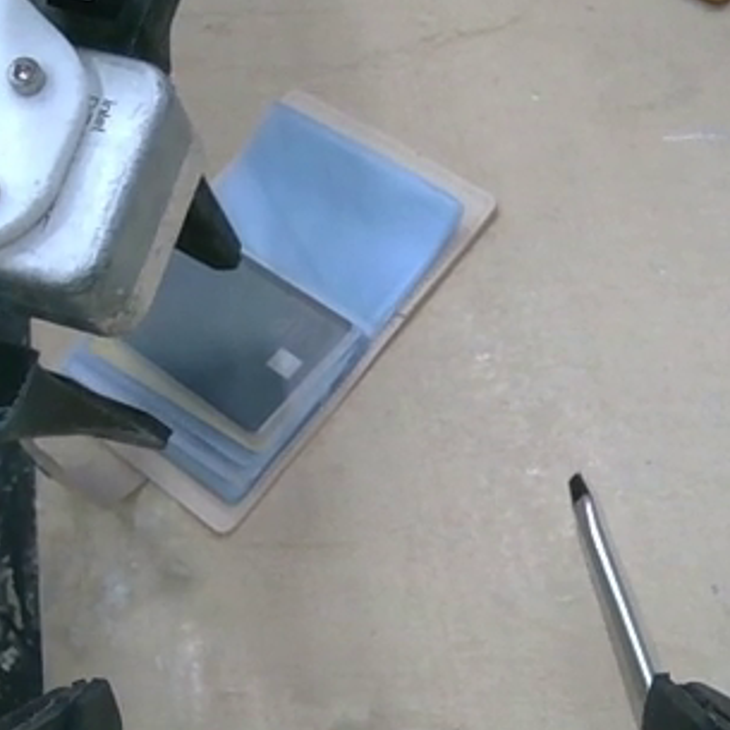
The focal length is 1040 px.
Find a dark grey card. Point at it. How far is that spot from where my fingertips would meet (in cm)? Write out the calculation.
Where the fingertips would meet: at (381, 667), depth ≈ 14.8 cm
Dark grey card: at (238, 336), depth ≈ 37.2 cm
Ahead = object depth - fingertip depth = 37.2 - 14.8 = 22.4 cm
Right of the fingertips ≈ -5.4 cm
Down from the fingertips ≈ -7.9 cm
Total distance = √(ahead² + right² + down²) = √(22.4² + (-5.4)² + (-7.9)²) = 24.4 cm
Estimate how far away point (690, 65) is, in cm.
39.4
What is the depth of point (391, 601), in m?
0.341
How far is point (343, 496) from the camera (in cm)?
35.8
